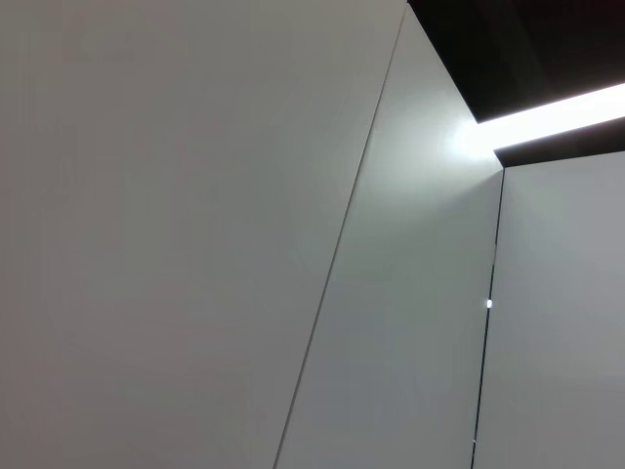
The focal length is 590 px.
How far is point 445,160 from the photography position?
0.891m

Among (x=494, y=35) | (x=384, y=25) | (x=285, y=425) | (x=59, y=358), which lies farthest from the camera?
(x=494, y=35)

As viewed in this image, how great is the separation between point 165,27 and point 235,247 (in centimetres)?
18.4

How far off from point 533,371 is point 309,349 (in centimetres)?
44.5

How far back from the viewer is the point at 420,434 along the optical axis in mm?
724

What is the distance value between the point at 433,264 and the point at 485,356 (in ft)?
0.701

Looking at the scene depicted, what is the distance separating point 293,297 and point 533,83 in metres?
2.548

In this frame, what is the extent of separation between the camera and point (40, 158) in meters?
0.377

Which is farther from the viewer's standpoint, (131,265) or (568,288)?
(568,288)

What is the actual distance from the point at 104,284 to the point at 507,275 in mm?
751

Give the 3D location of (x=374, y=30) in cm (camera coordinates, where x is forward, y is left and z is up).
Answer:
(74.8, -8.6, 25.8)

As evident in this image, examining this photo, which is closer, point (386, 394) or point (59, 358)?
point (59, 358)

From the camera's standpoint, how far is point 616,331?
2.679 feet

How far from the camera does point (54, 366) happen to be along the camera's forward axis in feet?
1.215

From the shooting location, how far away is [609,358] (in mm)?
803

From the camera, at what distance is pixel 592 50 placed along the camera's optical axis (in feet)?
8.130

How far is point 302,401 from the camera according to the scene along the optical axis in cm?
55.3

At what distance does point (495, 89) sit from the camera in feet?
9.414

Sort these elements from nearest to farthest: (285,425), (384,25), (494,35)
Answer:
(285,425) < (384,25) < (494,35)

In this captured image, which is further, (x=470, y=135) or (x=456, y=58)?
(x=456, y=58)

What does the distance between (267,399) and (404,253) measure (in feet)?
1.007

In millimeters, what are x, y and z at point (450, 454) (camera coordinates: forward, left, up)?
(785, -189, -285)

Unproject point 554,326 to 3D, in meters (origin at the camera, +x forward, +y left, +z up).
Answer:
(0.881, -0.364, -0.132)
